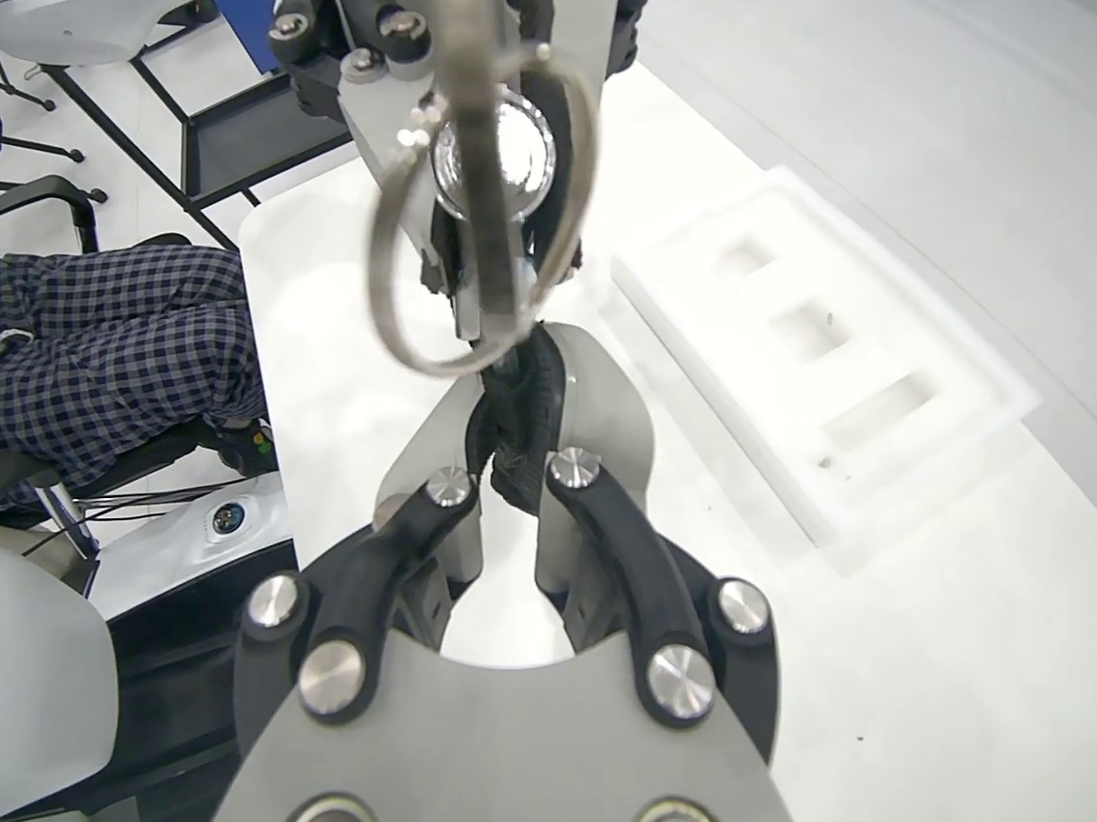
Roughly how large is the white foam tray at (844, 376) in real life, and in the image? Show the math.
True span ≈ 30.3 cm
Edge pixels: (720, 201), (932, 479)
Span in pixels = √((932 − 720)² + (479 − 201)²) = 350 px
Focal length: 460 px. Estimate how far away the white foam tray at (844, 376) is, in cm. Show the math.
Depth = focal length × true span / span in pixels = 460 × 30.3 / 350 = 39.8 cm
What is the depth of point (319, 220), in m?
0.587
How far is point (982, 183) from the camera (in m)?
1.171
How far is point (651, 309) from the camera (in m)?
0.423
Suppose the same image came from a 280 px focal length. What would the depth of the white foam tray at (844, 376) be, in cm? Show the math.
Depth = focal length × true span / span in pixels = 280 × 30.3 / 350 = 24.2 cm
